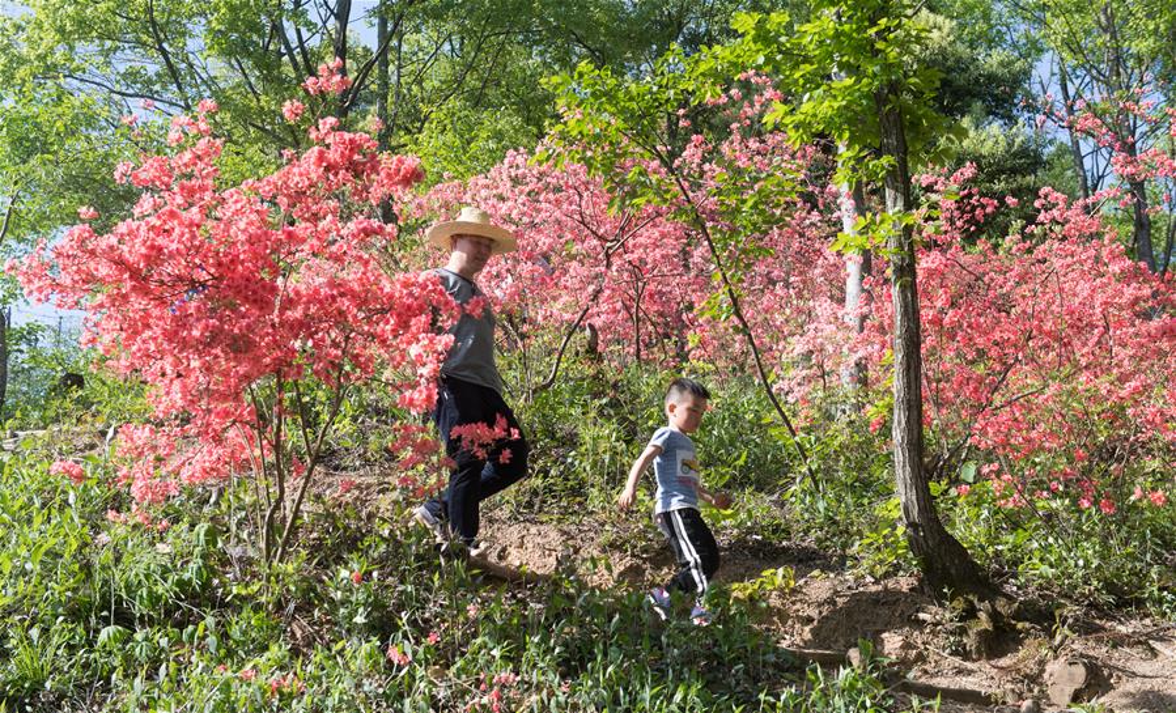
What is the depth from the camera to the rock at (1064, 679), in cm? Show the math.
Edge pixels: (1064, 657), (1064, 707)
Actual size across the line of sight ≈ 21.4 cm
Size in the image = 707 - 657 = 50 px
Focal length ≈ 900 px
Depth = focal length × actual size / size in the image = 900 × 21.4 / 50 = 385.2 cm
